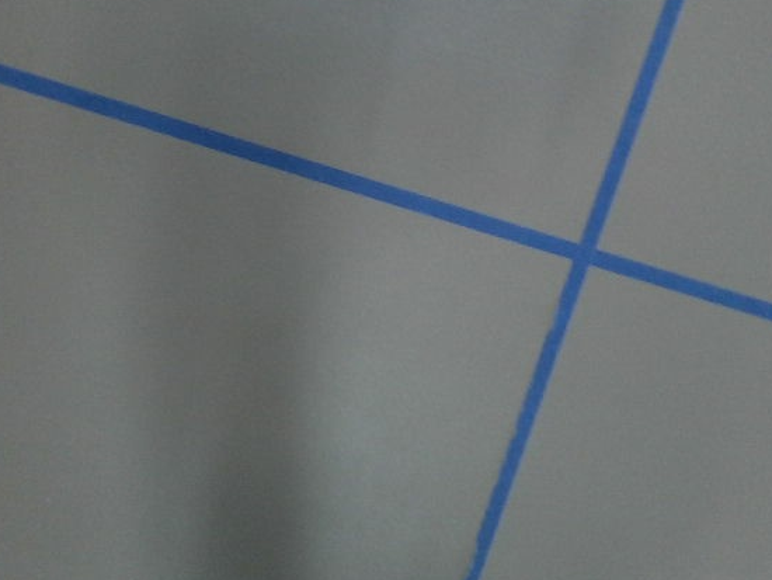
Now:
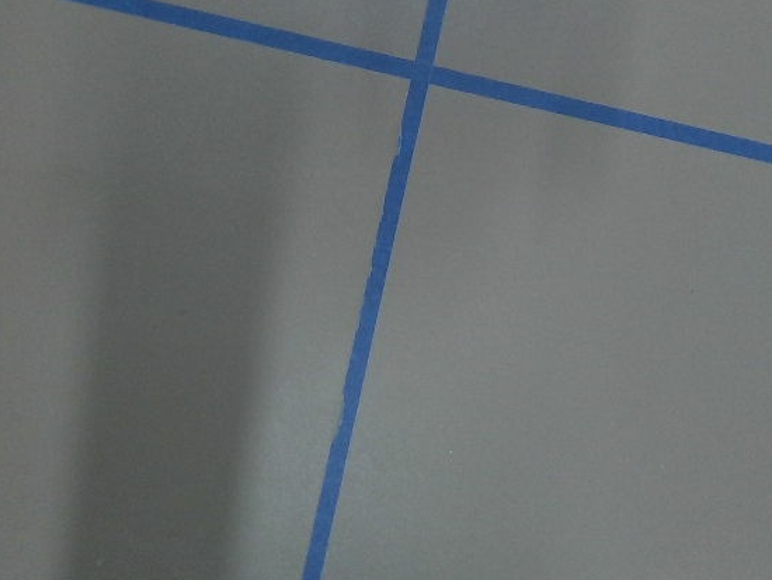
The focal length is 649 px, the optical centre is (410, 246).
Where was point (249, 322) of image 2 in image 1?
[399, 473]
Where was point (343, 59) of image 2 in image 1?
[511, 237]
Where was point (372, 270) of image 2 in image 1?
[518, 433]
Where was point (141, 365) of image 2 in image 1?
[296, 505]
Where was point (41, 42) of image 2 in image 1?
[231, 203]
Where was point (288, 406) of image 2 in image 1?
[427, 551]
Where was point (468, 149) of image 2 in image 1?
[619, 328]
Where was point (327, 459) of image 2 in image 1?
out of view
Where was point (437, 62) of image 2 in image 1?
[599, 246]
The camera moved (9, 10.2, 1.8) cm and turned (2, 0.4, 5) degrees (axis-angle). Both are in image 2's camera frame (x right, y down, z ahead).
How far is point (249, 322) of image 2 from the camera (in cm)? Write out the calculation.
In image 1: (399, 473)
Lens distortion: small
Corrected for the turn = (399, 473) rotated by (-2, -0.4, -5) degrees = (415, 499)
Disparity in y = 499 - 322 = 177 px
Pixels from centre = 499 - 246 = 253 px
Depth = (focal length * move down - pixels from centre * move ahead) / disparity = (649 * 10.2 - 253 * 1.8) / 177 = (6619.8 - 455.4) / 177 = 6164.4 / 177 = 34.8 cm
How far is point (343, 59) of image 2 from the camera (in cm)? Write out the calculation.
In image 1: (511, 237)
Lens distortion: small
Corrected for the turn = (511, 237) rotated by (-2, -0.4, -5) degrees = (506, 251)
Disparity in y = 251 - 59 = 192 px
Pixels from centre = 251 - 246 = 5 px
Depth = (focal length * move down - pixels from centre * move ahead) / disparity = (649 * 10.2 - 5 * 1.8) / 192 = (6619.8 - 9) / 192 = 6610.8 / 192 = 34.4 cm
